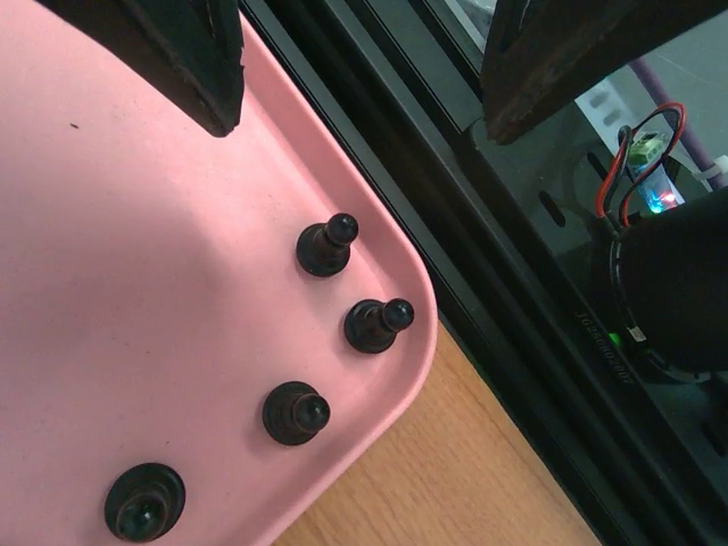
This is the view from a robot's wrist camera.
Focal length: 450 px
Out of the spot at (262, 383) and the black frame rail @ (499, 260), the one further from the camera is the black frame rail @ (499, 260).
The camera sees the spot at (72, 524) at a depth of 9 cm.
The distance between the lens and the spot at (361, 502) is 12 cm.
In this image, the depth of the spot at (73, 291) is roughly 10 cm.
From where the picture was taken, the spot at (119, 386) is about 10 cm away.
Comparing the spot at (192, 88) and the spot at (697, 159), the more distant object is the spot at (697, 159).
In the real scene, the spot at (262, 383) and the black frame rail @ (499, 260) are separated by 10 cm, point to point.
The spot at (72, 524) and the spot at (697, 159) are 29 cm apart.
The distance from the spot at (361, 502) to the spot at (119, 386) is 7 cm.
